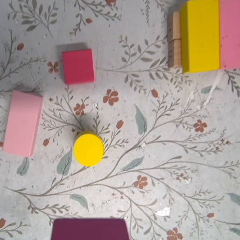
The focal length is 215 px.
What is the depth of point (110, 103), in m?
0.234
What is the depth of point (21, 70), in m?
0.226
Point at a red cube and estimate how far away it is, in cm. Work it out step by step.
Pixel: (78, 66)
Edges: (63, 68), (93, 65)
Size in the image = √((93 − 63)² + (68 − 65)²) = 30 px
Physical size ≈ 3.0 cm
Distance = focal length × physical size ÷ size in the image = 215 × 3.0 ÷ 30 = 21.5 cm
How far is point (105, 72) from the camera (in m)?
0.230
